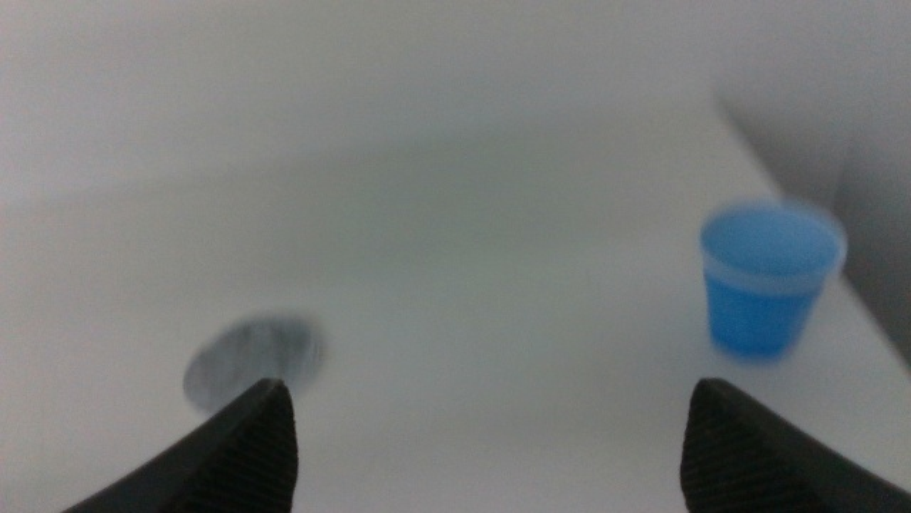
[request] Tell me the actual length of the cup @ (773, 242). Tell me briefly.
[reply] 3.4 in, roughly.
